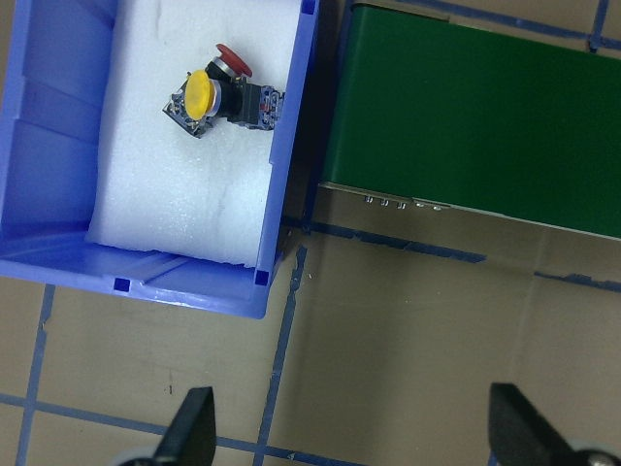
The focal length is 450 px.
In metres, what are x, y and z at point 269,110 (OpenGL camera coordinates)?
(-0.040, 0.107, -0.394)

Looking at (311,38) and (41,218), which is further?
(41,218)

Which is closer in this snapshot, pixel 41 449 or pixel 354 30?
pixel 354 30

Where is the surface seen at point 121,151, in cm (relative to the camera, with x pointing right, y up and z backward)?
(-17.6, 7.3, -41.0)

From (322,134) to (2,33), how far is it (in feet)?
1.062

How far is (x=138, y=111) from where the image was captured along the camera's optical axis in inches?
16.06

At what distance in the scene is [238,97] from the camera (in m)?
0.386

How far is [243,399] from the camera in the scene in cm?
45.9

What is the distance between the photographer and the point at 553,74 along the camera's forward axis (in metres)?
0.363

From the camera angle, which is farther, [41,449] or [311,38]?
[41,449]

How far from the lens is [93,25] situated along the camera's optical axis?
363 mm

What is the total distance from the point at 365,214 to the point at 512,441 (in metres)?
0.324

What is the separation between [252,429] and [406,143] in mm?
323

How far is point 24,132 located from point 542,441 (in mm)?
345

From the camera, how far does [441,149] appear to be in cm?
36.8

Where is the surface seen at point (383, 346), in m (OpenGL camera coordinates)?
(0.070, -0.115, -0.454)

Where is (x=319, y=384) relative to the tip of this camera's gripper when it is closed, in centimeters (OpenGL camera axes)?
(-0.7, -9.7, -29.7)

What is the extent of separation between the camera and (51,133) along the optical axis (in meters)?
0.334

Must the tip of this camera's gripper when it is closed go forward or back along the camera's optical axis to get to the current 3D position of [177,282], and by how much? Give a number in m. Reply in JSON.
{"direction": "forward", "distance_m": 0.174}

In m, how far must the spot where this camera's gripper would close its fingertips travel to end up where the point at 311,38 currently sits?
0.239

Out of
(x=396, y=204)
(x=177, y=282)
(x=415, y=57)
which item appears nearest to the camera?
(x=177, y=282)

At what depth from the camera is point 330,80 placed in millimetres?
431

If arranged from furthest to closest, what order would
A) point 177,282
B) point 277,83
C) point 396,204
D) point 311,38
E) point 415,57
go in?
1. point 396,204
2. point 277,83
3. point 415,57
4. point 177,282
5. point 311,38

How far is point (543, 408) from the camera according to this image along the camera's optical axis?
45.9cm

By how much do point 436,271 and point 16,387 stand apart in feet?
1.457

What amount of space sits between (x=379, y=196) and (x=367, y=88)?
89 mm

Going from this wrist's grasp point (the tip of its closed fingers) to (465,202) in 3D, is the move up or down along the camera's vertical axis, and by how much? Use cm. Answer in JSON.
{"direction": "up", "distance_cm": 8.3}
